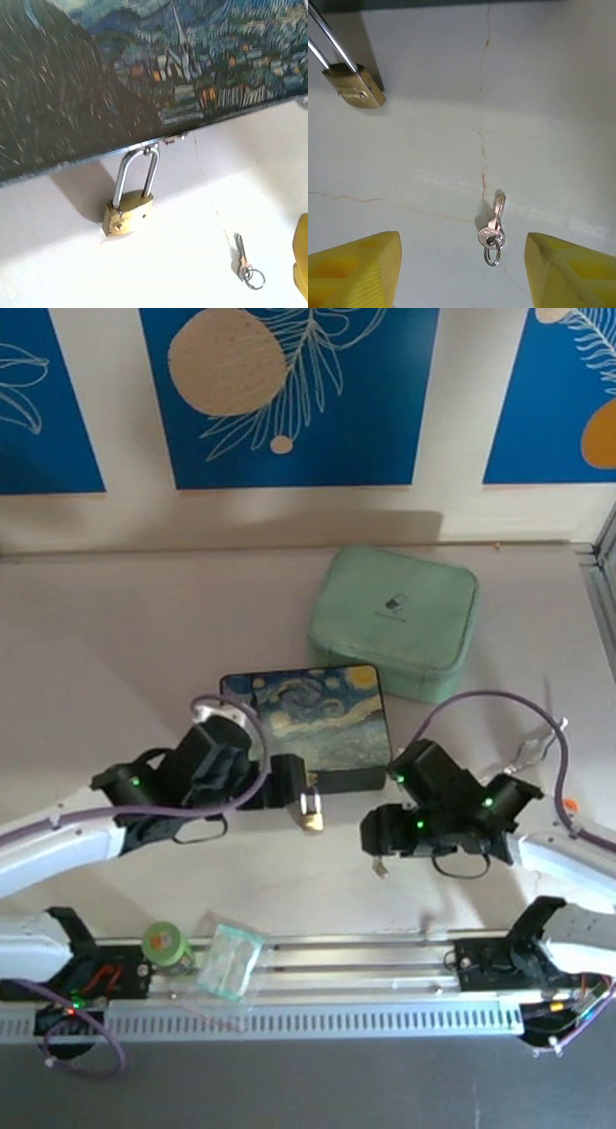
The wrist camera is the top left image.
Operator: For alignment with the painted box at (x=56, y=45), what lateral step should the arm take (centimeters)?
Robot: 2.6 centimeters left
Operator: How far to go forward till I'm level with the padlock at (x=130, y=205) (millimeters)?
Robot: 90 millimeters
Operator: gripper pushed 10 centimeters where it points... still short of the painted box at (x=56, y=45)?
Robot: nope
